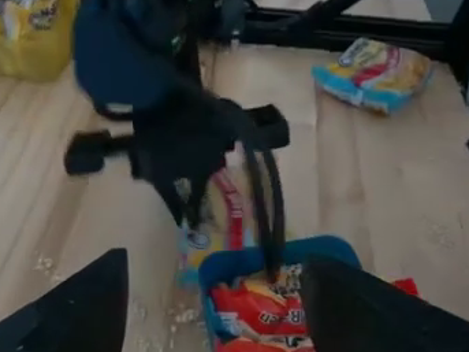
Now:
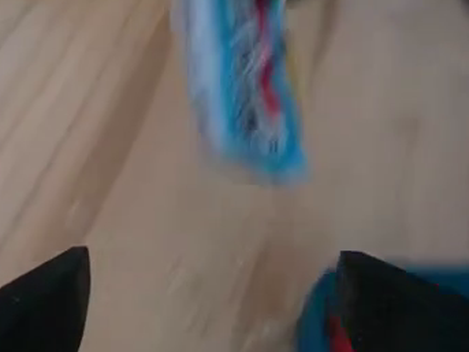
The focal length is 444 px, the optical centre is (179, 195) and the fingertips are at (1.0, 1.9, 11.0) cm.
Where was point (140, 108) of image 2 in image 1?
[81, 185]
